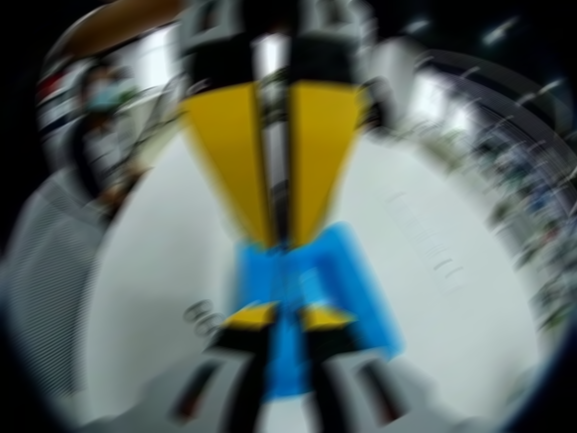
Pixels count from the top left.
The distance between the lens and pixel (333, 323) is 8.2 cm.
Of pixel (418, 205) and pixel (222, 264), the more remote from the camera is pixel (418, 205).
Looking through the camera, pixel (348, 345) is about 6.5 cm away.
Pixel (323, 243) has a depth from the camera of 24.0 cm.
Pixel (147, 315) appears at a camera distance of 15.4 cm.
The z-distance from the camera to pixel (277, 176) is 39.6 cm.
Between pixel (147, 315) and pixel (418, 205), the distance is 56.7 cm.
